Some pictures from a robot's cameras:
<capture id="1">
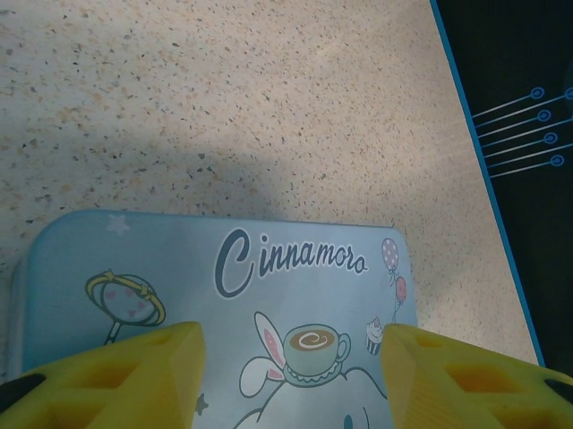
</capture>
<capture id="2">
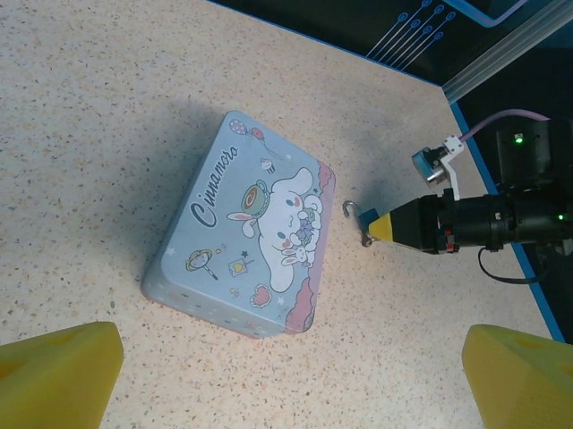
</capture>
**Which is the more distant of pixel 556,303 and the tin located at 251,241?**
pixel 556,303

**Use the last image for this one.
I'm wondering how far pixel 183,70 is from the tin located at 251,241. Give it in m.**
0.252 m

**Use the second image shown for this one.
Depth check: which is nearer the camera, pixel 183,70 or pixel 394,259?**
pixel 183,70

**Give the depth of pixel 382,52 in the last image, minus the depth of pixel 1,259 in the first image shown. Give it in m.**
0.555 m

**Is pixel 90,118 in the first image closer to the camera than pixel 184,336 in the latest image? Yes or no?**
yes

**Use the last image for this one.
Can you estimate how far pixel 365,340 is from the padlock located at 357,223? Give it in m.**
0.148 m

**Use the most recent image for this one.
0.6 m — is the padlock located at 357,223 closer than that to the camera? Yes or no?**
yes

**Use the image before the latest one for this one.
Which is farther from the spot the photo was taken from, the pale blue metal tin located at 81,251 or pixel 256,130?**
pixel 256,130

